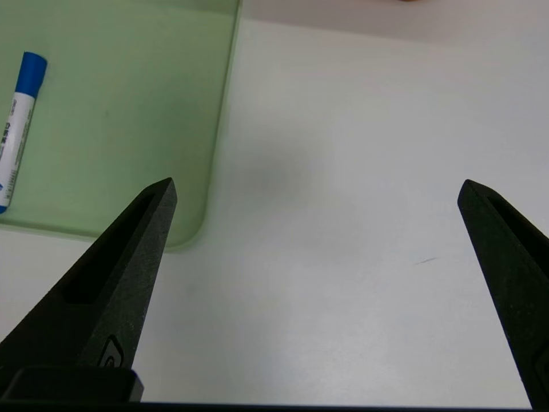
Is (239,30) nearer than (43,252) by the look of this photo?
No

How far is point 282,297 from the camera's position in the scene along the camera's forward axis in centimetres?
32.6

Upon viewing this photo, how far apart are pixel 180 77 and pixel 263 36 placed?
8.7cm

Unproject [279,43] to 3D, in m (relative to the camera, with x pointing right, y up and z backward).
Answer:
(0.005, 0.154, -0.353)

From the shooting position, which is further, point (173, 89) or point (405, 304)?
point (173, 89)

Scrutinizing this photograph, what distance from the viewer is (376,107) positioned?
1.132 feet

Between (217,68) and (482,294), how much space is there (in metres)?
0.318

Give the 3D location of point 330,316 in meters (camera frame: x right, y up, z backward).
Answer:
(0.050, -0.097, -0.324)

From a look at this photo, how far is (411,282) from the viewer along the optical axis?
32.7cm

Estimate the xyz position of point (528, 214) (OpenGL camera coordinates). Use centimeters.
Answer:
(23.4, -0.8, -33.3)

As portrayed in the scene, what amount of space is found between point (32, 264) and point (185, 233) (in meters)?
0.137

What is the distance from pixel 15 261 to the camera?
0.330 m

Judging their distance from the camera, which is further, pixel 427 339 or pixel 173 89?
pixel 173 89

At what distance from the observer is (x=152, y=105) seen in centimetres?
34.4

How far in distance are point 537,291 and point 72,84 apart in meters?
0.385

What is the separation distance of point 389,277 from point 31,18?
41.1 centimetres

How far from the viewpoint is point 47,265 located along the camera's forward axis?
0.330 meters

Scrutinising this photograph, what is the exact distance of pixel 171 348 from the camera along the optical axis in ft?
1.057

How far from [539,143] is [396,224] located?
0.159 metres

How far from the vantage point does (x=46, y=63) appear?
34.5cm

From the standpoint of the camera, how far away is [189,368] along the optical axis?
12.61 inches
